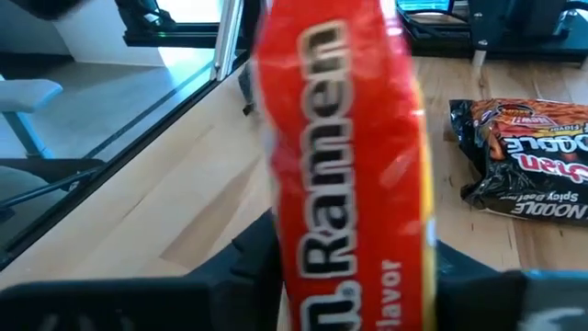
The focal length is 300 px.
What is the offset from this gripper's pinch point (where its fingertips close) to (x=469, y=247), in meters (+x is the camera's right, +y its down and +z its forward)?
(0.092, 0.031, 0.069)

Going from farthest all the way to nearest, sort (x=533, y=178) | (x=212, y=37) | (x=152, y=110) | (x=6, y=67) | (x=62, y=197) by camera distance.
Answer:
1. (x=6, y=67)
2. (x=152, y=110)
3. (x=212, y=37)
4. (x=62, y=197)
5. (x=533, y=178)

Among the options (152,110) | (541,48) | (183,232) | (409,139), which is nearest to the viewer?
(409,139)

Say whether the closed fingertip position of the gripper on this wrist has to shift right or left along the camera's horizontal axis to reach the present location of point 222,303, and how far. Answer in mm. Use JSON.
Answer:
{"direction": "left", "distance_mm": 22}

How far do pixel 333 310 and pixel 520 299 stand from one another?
3.4 centimetres

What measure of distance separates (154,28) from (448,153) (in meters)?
0.53

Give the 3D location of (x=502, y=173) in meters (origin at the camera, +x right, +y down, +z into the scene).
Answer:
(0.124, 0.005, 0.180)

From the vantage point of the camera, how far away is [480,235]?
0.18 meters

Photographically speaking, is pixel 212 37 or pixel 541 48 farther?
pixel 212 37

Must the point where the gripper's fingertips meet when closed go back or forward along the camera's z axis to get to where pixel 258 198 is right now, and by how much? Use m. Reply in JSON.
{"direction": "forward", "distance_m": 0.119}

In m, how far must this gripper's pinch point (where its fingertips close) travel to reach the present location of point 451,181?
0.15

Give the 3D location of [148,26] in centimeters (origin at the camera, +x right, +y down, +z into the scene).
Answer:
(-26.7, -24.5, 52.1)

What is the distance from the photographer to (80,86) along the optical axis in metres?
2.53

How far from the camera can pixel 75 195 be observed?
0.25 meters

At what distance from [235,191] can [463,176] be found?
17.4cm

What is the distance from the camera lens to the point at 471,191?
0.19m

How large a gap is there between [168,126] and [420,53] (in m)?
0.32

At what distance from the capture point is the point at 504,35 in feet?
1.15

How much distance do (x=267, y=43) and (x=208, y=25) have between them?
53.7cm

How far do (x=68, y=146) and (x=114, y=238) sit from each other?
2.06 meters

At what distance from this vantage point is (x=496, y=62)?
1.160 ft

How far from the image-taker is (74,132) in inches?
76.17

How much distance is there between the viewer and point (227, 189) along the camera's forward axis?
0.24 meters

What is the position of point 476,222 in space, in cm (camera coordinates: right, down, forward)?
(11.4, 3.7, 19.1)

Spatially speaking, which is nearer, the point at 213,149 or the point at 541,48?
the point at 213,149

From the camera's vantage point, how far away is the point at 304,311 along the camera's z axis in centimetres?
6.2

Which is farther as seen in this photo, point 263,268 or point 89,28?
point 89,28
